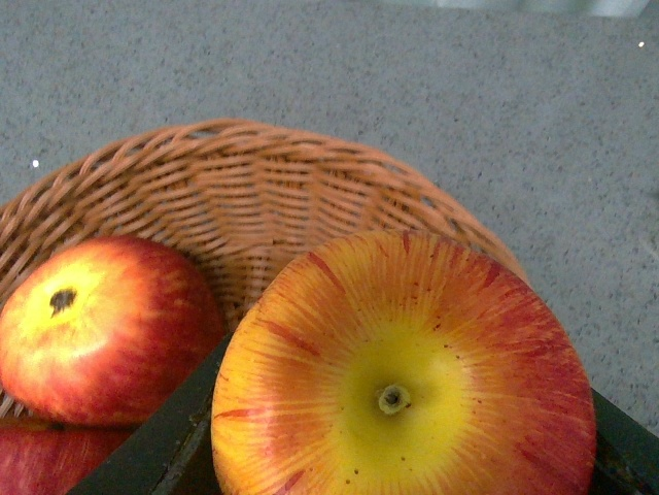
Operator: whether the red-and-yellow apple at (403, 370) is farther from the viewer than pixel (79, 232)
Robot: No.
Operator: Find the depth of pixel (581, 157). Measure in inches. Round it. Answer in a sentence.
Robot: In camera coordinates, pixel (581, 157) has a depth of 10 in.
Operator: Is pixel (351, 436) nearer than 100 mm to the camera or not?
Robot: Yes.
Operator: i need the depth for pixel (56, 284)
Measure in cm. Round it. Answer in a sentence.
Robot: Pixel (56, 284) appears at a camera distance of 13 cm.
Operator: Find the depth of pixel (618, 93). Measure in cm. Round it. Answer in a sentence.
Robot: Seen from the camera, pixel (618, 93) lies at a depth of 27 cm.
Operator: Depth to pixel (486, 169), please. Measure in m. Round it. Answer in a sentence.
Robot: From where the picture was taken, pixel (486, 169) is about 0.24 m away.
